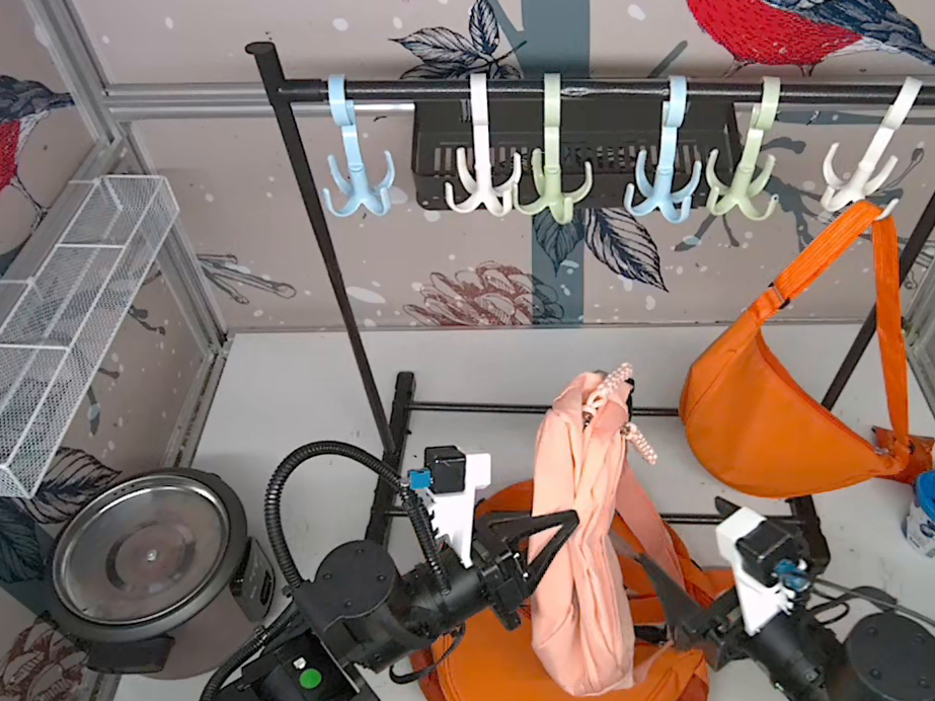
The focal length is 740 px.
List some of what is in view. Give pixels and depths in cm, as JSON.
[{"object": "white wire mesh basket", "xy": [63, 310], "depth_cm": 82.6}]
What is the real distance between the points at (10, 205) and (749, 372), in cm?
85.7
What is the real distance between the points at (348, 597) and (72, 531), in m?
0.478
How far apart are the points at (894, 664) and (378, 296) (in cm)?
97.5
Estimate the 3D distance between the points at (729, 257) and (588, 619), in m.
0.734
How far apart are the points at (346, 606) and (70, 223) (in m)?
0.637
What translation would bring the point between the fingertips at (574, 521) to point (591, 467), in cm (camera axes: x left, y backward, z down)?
-1.4, 0.2, -4.7
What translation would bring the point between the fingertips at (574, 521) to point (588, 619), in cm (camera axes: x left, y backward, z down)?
-1.0, 1.2, 8.1
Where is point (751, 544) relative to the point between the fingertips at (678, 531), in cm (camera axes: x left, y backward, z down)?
-2.2, 12.9, -1.6
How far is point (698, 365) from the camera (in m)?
0.869
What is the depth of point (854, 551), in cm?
97.0
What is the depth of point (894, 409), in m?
0.863
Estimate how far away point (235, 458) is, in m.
1.079
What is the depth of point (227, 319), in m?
1.264
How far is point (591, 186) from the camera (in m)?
0.712
